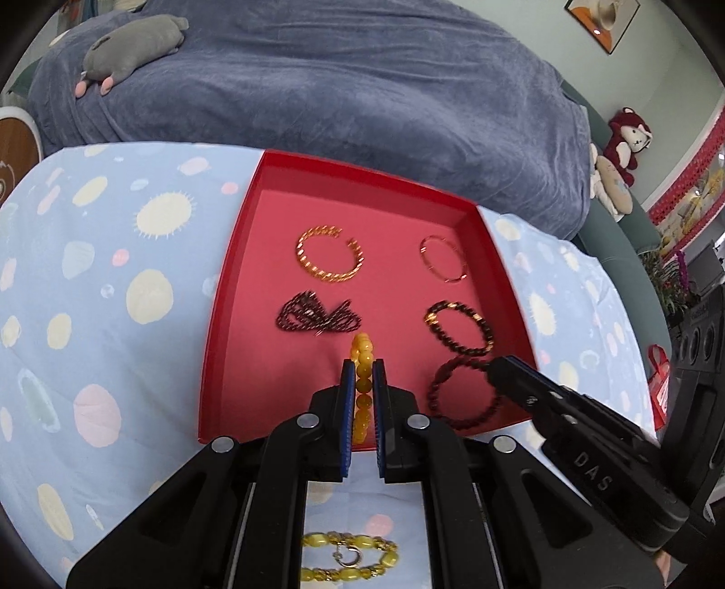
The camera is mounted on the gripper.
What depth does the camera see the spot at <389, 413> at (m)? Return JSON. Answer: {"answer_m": 0.082}
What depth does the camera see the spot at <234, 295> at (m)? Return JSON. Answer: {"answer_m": 0.195}
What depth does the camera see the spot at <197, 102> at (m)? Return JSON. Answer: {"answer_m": 0.495}
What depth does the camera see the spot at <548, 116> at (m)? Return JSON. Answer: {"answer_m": 0.876}
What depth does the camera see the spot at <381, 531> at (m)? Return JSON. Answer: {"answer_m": 0.139}
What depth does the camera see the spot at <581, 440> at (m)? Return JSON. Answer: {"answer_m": 0.069}
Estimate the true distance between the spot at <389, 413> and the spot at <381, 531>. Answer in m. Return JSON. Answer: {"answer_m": 0.137}
